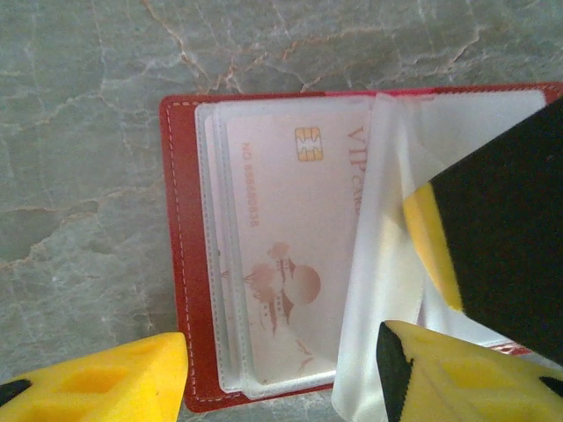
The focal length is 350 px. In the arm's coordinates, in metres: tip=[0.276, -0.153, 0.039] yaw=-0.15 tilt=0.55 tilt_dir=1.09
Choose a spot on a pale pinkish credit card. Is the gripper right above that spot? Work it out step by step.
Pale pinkish credit card: pixel (290, 237)
Where the gripper would land: (271, 323)
Gap right in the picture: about 0.006 m
Gap up in the picture: about 0.028 m
Picture right, in the arm's axes = (cos(yaw), sin(yaw)) = (cos(-0.15), sin(-0.15)) = (0.989, -0.149)
Picture up, in the arm's axes = (-sin(yaw), cos(yaw)) = (0.149, 0.989)
Move = gap right * picture right + gap up * picture up = 0.006 * (0.989, -0.149) + 0.028 * (0.149, 0.989) = (0.010, 0.027) m
Goal = tip + move = (0.276, -0.153) + (0.010, 0.027) = (0.286, -0.126) m
Distance to move = sqrt(0.010^2 + 0.027^2) = 0.029 m
Lined up (within 0.02 m)? 0.029 >= 0.02, so no
